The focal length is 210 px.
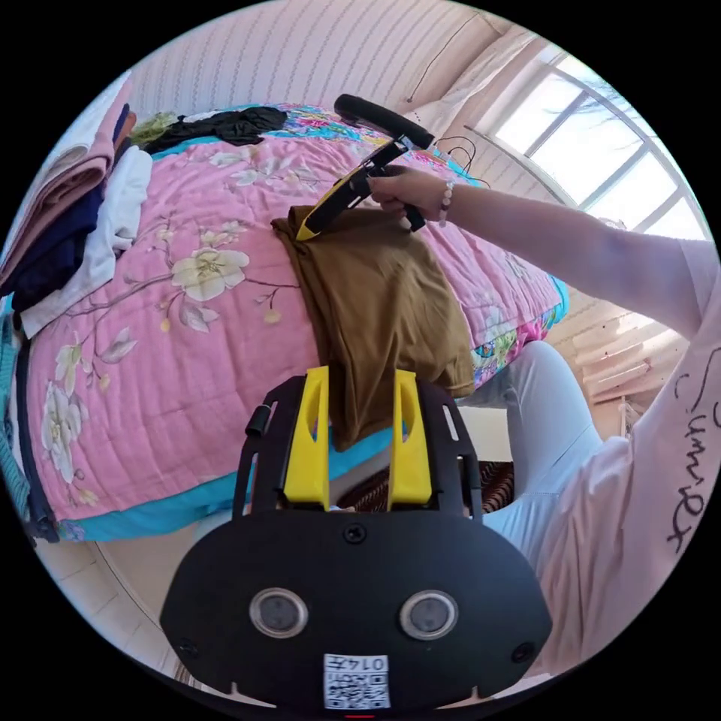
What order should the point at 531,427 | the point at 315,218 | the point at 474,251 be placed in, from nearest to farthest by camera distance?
the point at 315,218, the point at 531,427, the point at 474,251

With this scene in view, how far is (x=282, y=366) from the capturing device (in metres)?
0.198

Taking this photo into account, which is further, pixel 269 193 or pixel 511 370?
pixel 511 370

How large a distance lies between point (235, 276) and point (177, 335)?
0.094 metres

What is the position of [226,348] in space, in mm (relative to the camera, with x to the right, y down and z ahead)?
(-134, -20, 184)

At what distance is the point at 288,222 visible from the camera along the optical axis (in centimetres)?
25.2

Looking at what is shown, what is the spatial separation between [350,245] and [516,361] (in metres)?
0.483

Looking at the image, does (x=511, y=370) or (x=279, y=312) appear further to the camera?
(x=511, y=370)

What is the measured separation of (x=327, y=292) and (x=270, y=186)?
296 millimetres

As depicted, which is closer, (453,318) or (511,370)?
(453,318)

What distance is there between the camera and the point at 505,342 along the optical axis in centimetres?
38.9

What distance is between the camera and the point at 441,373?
26.8cm

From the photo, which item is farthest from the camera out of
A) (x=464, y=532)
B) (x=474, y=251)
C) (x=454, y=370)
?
(x=474, y=251)

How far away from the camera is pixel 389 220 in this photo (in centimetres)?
28.8

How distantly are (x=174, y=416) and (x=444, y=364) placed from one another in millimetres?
311

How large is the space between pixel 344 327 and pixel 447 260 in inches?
10.85

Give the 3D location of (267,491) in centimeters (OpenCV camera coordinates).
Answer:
(-3.1, 4.1, 5.9)

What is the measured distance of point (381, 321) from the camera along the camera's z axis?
23.7cm

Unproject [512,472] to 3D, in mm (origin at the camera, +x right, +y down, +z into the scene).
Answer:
(297, 205, 325)

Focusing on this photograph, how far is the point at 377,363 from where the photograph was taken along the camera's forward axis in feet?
0.709

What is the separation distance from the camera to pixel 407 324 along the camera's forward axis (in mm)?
247

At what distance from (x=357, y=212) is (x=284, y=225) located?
110 millimetres

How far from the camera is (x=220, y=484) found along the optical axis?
16.2cm
